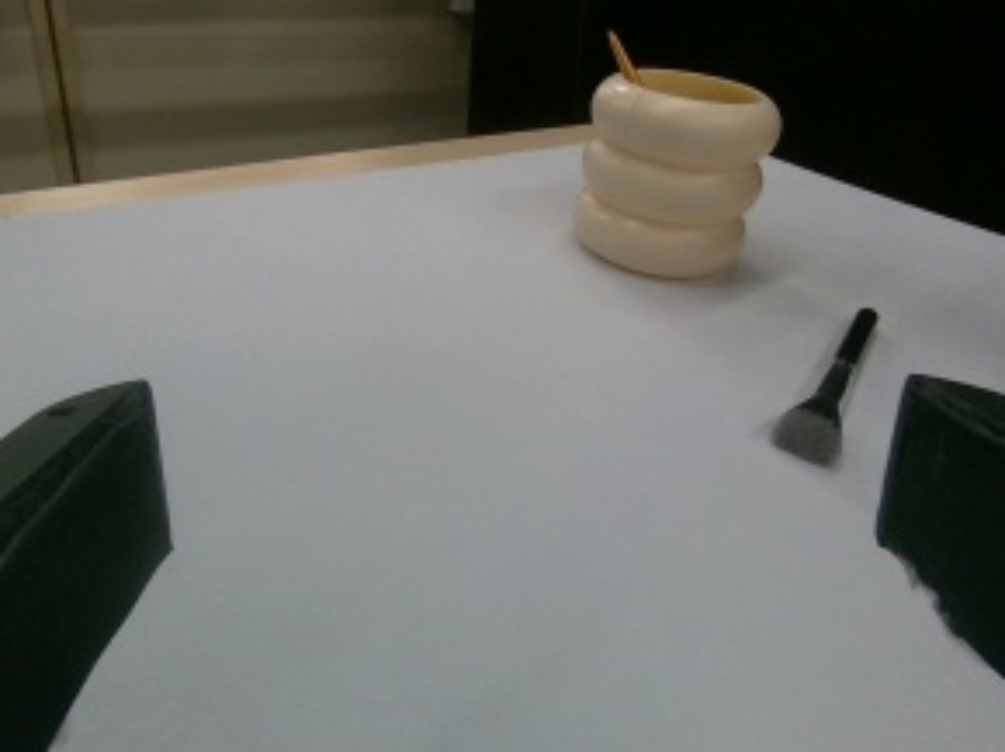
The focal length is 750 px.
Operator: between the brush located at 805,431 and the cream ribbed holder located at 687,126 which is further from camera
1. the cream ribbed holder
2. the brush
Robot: 1
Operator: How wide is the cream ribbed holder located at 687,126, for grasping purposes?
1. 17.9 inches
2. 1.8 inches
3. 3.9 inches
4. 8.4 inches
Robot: 3
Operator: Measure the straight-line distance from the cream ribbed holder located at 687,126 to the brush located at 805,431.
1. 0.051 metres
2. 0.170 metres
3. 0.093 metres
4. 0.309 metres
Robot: 2
